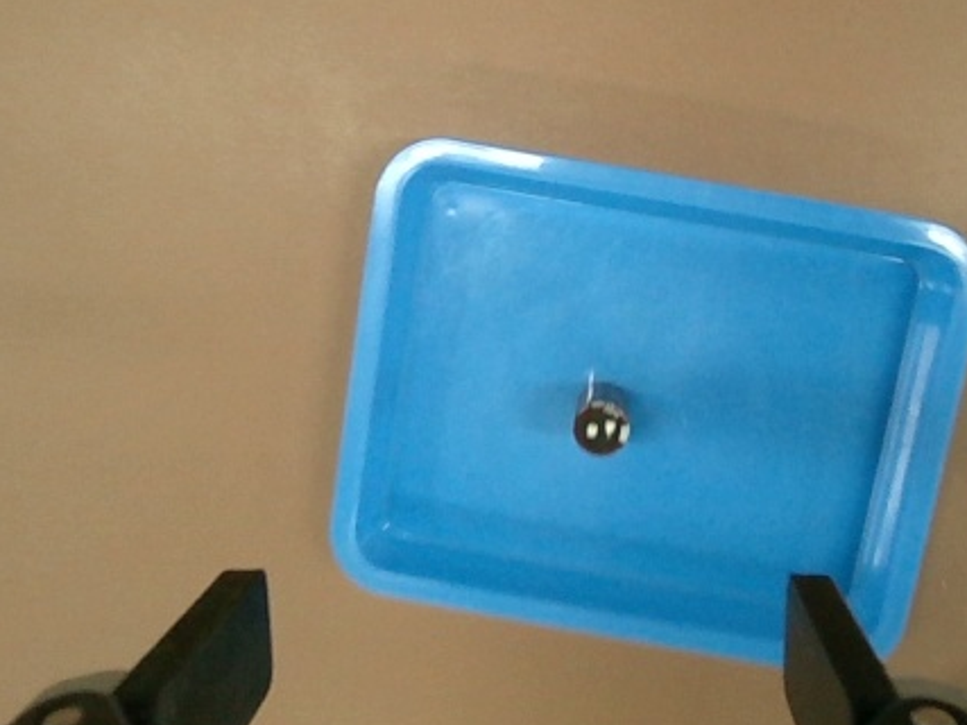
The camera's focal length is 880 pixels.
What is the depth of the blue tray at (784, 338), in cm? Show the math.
Real span ≈ 33.3 cm
Edges: (355, 357), (942, 458)
Span in pixels = √((942 - 355)² + (458 - 357)²) = 596 px
Depth = focal length · real span / span in pixels = 880 · 33.3 / 596 = 49.2 cm
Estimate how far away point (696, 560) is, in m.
0.528
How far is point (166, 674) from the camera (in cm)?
11.6
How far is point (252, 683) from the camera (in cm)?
14.4
